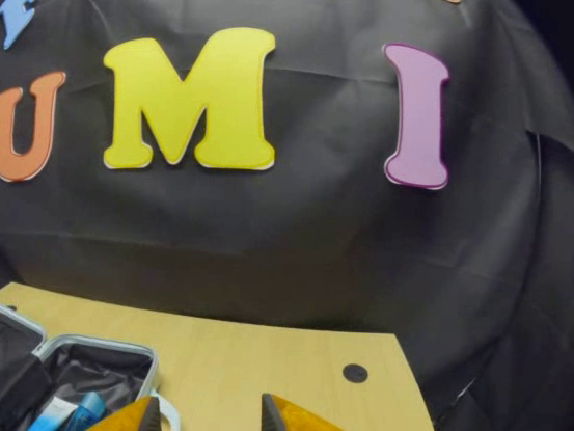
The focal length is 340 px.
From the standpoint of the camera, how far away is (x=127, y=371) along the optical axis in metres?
0.477

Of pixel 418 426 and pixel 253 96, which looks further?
pixel 253 96

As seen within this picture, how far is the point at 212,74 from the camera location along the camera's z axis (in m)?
0.628

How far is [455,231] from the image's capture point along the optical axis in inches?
28.08

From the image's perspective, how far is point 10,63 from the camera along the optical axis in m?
0.595

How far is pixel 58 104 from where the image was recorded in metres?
0.628

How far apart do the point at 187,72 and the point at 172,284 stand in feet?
1.747

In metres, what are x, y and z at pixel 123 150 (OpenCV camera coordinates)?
(-0.328, -0.172, 0.651)

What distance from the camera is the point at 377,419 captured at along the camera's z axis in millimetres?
468

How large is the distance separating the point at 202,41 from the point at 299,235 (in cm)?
50.3

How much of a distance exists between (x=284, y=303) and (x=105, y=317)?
0.424 meters

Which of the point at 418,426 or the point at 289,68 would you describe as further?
the point at 289,68

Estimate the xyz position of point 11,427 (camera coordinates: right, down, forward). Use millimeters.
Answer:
(-376, 325, 268)

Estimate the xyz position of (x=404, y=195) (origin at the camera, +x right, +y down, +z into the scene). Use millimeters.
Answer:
(246, -57, 687)

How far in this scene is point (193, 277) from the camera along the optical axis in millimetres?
730

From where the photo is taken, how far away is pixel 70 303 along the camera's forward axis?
70.2cm

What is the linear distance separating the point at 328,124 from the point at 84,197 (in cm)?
55.1

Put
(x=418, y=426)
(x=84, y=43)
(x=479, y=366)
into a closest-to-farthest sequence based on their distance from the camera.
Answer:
(x=418, y=426) < (x=84, y=43) < (x=479, y=366)

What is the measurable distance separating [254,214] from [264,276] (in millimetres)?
158

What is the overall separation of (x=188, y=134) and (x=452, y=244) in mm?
622

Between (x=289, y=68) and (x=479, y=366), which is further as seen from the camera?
(x=479, y=366)

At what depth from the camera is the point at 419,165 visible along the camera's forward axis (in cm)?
66.4

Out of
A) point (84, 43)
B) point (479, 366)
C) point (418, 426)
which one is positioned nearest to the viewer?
point (418, 426)
